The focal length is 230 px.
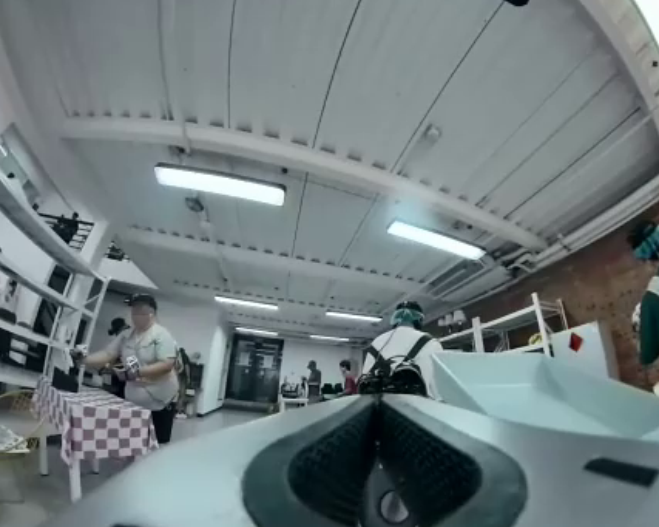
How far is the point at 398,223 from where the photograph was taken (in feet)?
7.04

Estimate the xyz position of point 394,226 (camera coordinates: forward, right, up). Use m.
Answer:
(2.188, 0.622, 0.368)

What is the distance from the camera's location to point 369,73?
135.7cm

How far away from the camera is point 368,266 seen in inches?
146.67

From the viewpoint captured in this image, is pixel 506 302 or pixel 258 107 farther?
pixel 506 302

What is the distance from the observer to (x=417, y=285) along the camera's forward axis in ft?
13.04

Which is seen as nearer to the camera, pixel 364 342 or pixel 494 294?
pixel 494 294

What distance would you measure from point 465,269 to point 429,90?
2435 millimetres

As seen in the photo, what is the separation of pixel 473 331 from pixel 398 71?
3.20 m

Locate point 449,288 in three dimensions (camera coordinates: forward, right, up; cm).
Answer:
(355.1, 201.4, -40.8)

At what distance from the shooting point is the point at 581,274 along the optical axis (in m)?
1.86

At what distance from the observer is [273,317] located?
5287mm

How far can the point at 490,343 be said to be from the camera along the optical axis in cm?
311.8

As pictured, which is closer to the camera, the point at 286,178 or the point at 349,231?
the point at 286,178

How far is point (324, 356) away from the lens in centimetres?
518.4

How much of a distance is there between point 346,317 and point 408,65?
4565mm

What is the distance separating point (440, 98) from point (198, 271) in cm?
470.4

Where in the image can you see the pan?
[539,401]
